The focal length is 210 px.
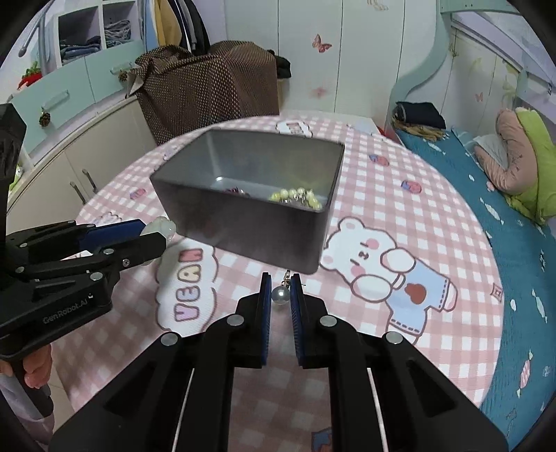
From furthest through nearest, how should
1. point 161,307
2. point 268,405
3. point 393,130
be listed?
point 393,130
point 161,307
point 268,405

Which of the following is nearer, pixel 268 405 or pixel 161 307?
pixel 268 405

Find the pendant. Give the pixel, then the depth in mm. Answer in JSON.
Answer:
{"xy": [162, 226], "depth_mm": 148}

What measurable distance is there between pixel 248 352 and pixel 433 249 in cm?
19.5

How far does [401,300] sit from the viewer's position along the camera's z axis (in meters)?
0.141

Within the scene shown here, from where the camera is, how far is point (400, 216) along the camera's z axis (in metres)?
0.202

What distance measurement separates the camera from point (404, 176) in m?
0.251

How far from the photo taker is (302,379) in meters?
0.110

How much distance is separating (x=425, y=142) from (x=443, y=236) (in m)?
1.120

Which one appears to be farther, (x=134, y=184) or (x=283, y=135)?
(x=134, y=184)

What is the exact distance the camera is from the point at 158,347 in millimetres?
58

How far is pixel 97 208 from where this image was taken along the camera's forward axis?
0.770 feet

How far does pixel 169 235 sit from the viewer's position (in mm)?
147

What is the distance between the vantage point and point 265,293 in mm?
100

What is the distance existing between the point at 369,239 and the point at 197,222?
0.150 m

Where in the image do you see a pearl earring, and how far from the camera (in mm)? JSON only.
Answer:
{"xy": [280, 293], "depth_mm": 125}

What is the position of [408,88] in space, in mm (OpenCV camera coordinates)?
(849, -898, 990)

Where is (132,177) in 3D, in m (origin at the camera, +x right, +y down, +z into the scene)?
(-0.232, -0.078, 0.279)

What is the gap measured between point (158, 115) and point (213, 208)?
3.082 ft
